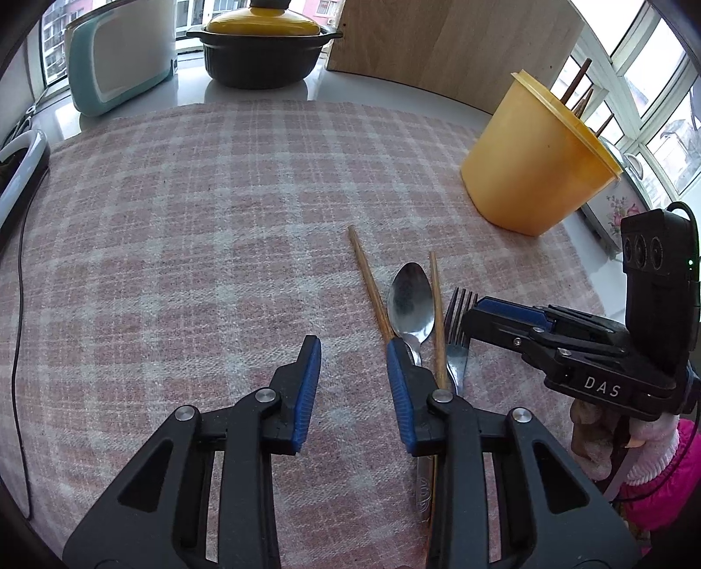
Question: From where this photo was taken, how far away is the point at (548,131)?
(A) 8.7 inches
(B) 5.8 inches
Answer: B

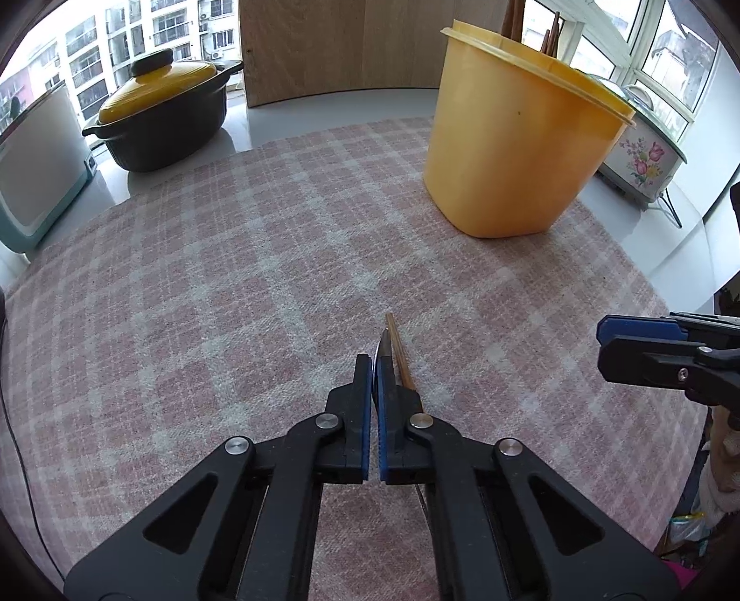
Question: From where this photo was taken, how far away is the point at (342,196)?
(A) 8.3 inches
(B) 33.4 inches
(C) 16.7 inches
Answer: A

